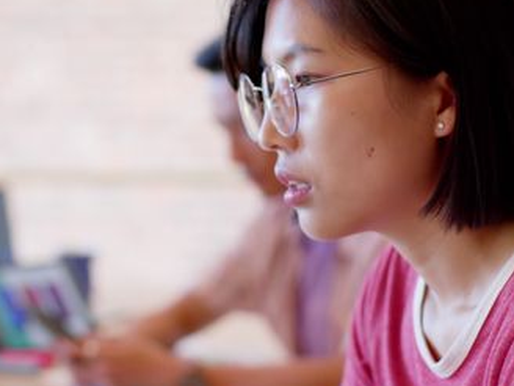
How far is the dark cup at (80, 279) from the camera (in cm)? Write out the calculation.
Endpoints: (60, 255), (89, 302)
Actual size ≈ 12.5 cm
Size in pixels = √((89 - 60)² + (302 - 255)²) = 55 px
Focal length ≈ 1310 px
Distance = focal length · actual size / size in pixels = 1310 · 12.5 / 55 = 297.7 cm
